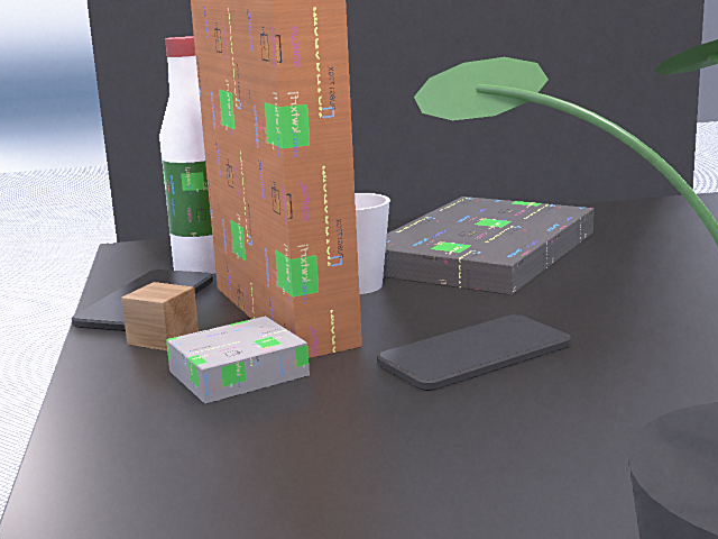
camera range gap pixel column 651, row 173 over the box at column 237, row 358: 82.3 centimetres
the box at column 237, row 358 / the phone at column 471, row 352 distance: 17.6 centimetres
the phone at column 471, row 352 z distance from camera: 71.6 centimetres
